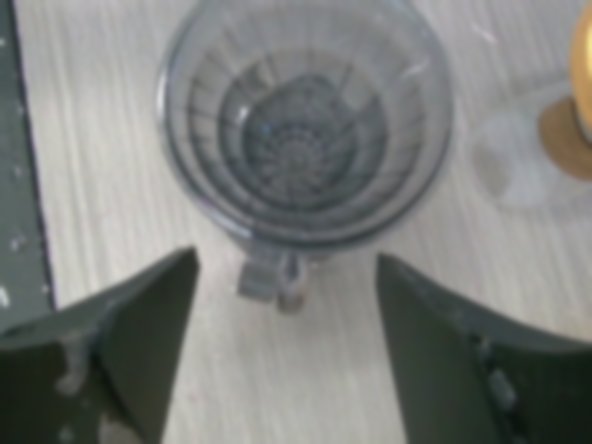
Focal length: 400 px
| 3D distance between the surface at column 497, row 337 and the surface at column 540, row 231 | 28.9 cm |
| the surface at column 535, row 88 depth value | 32.8 cm |
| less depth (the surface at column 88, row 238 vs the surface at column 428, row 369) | the surface at column 428, row 369 |
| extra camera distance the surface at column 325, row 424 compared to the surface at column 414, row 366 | 18.3 cm |
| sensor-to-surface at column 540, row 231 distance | 31.5 cm |
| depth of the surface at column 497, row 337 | 7.2 cm |
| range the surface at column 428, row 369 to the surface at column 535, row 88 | 32.1 cm |
